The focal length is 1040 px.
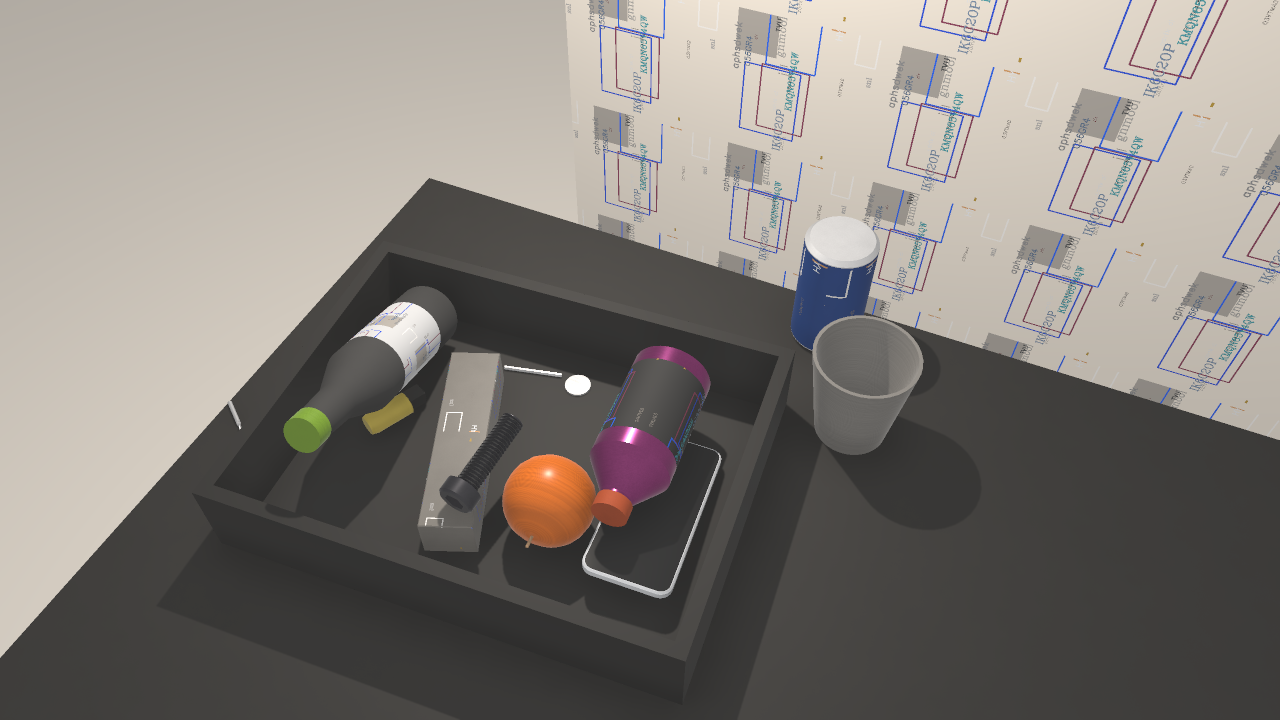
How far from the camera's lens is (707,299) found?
3.402ft

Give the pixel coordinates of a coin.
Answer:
(577,385)

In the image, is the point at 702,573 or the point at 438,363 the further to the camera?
the point at 438,363

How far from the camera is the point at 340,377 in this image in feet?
2.703

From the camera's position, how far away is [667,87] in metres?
1.391

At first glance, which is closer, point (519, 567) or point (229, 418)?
point (519, 567)

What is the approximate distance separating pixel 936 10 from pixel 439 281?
2.077 feet

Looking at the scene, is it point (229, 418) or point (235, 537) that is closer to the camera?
point (235, 537)

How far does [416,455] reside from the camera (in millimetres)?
910

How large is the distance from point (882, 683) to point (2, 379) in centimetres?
162.0

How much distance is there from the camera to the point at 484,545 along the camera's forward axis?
85.2cm

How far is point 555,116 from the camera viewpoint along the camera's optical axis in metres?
2.246

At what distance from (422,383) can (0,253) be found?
144.2cm

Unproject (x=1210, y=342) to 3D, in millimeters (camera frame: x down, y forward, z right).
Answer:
(-22, 1319, 723)

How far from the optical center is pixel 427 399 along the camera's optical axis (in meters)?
0.951

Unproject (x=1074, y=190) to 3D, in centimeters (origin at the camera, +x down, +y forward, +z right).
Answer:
(-20.3, 124.6, 52.0)

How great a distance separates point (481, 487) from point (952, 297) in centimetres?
83.6

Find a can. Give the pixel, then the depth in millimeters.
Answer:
[833,275], 908 millimeters

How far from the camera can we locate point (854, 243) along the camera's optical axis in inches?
35.92
